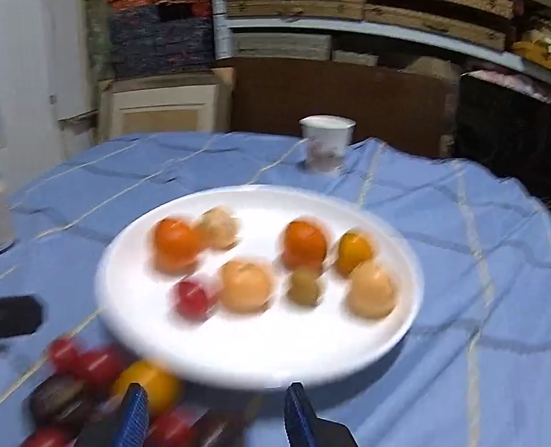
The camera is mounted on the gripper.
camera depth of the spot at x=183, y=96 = 56.5 in
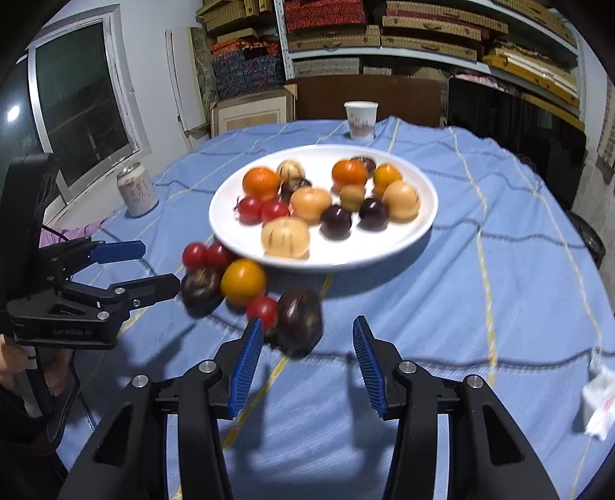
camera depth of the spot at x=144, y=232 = 12.2 in
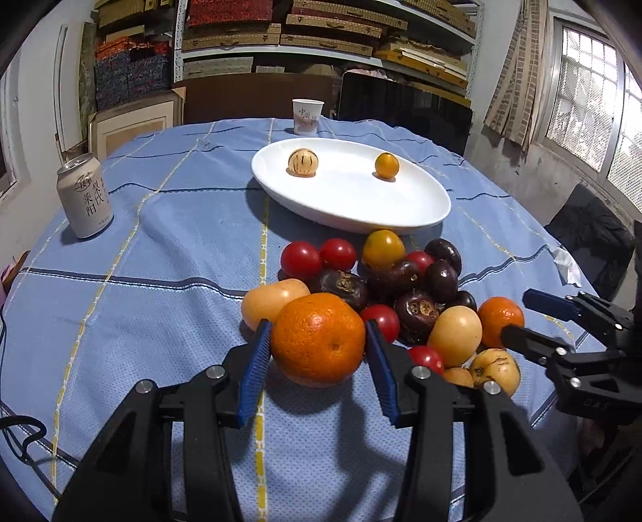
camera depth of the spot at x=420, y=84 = 45.8 in
